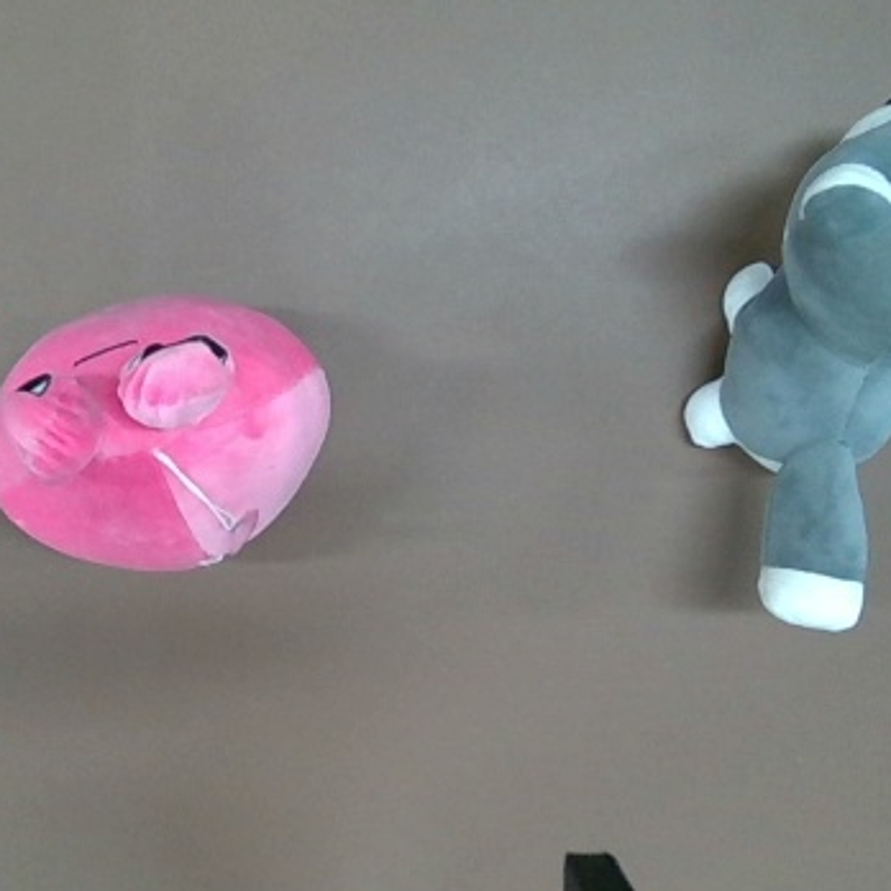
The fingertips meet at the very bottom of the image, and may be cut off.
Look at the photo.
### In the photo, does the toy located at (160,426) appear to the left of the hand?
Yes

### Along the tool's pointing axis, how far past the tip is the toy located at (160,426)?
Along where the gripper points, the separation between its tips and the toy located at (160,426) is 0.292 meters.

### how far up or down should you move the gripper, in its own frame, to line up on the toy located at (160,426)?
In the gripper's own frame, the vertical correction needed to align with the toy located at (160,426) is 0.066 meters up.

